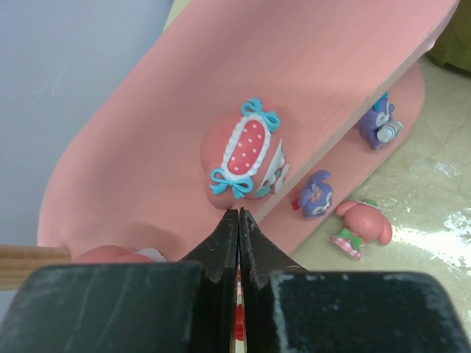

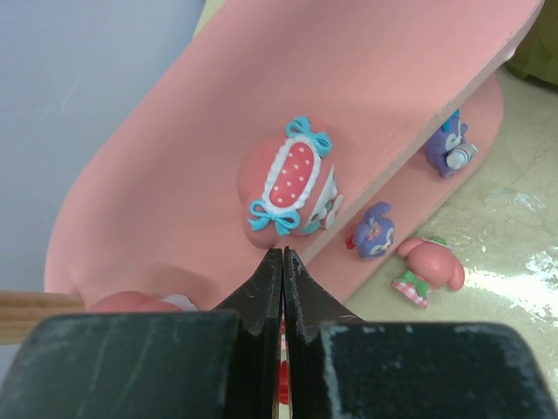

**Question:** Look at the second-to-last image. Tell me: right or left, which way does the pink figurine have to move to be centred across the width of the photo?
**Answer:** Left.

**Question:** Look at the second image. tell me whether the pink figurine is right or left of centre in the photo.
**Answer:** Right.

